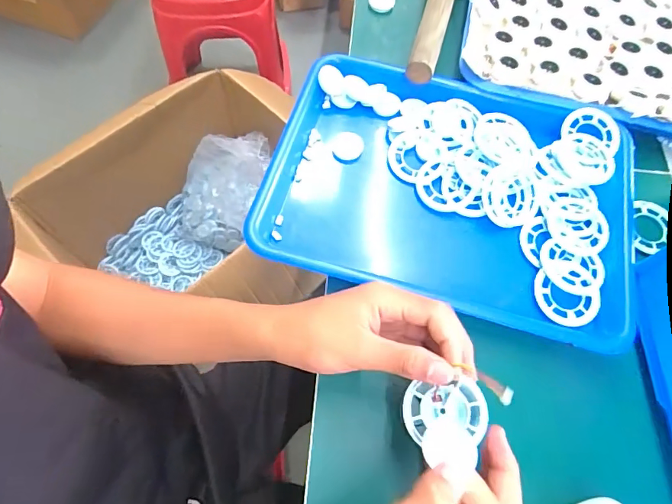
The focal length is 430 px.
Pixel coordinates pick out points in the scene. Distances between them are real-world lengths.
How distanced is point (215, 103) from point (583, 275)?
789 millimetres

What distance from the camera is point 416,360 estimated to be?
0.279 meters

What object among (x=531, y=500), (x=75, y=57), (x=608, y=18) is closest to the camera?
(x=531, y=500)

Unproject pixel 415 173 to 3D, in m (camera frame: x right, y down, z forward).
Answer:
(0.078, -0.077, 0.421)

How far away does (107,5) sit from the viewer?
4.503 feet

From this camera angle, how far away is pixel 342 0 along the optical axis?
4.940 ft

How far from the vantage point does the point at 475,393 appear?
0.291 metres

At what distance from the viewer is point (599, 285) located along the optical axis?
37.8 centimetres

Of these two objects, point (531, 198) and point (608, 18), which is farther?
point (608, 18)

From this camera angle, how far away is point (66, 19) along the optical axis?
143.7cm

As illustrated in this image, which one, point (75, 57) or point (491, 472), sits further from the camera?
point (75, 57)

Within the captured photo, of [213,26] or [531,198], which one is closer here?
[531,198]

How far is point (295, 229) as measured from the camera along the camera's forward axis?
401 mm

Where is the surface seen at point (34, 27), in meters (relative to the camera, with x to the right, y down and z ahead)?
(-1.057, -0.786, 1.498)

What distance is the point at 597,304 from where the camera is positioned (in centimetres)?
37.2

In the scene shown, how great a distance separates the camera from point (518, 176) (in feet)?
1.348

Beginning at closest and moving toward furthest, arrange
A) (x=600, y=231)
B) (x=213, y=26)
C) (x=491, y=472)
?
1. (x=491, y=472)
2. (x=600, y=231)
3. (x=213, y=26)

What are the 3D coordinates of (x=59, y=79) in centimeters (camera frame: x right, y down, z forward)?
(-104.3, -65.4, 161.3)

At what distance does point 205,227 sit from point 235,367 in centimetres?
54.9

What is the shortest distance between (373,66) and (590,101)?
0.229 m

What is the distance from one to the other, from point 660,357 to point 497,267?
0.469 ft

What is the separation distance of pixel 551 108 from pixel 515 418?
308 millimetres

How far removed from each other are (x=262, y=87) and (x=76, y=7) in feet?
2.901
